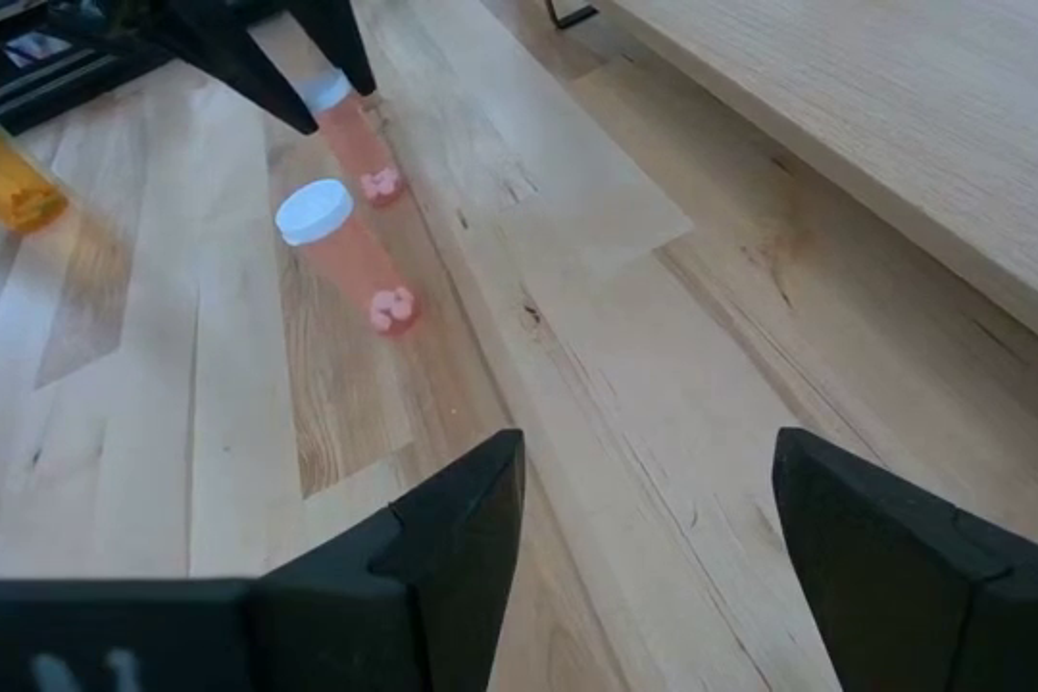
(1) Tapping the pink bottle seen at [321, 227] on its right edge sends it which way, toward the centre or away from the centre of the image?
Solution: Away from the centre
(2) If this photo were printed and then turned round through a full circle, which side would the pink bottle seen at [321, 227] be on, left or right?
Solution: Left
